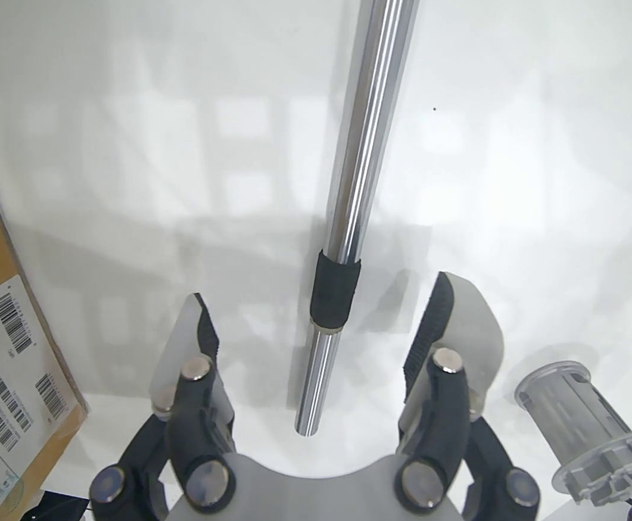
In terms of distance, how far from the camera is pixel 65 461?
0.24 metres

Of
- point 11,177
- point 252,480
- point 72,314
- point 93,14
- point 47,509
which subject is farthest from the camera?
point 47,509

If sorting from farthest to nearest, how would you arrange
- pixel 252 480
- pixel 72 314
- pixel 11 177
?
pixel 72 314, pixel 11 177, pixel 252 480

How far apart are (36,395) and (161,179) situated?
0.14 m

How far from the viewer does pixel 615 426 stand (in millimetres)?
120

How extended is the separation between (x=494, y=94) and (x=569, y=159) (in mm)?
43

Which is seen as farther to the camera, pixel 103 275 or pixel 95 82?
pixel 103 275

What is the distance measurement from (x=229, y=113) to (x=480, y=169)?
100mm

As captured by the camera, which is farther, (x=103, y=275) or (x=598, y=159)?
(x=103, y=275)

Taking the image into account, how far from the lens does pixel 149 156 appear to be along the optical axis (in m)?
0.12

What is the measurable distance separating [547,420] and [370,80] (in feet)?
0.62

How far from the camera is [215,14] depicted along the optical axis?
0.10 metres

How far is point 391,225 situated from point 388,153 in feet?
0.10

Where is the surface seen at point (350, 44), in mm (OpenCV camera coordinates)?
(11, -72, 97)

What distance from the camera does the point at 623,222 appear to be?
11.9 cm

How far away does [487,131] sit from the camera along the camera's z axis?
107 millimetres

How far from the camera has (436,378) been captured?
72mm

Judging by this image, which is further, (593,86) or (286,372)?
(286,372)

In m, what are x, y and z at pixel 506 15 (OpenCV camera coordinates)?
(0.063, -0.082, 0.090)

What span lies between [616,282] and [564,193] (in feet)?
0.21

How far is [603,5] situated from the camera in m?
0.08

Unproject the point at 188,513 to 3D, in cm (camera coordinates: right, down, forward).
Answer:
(-2.4, 4.8, 5.2)

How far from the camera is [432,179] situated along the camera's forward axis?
0.12 m
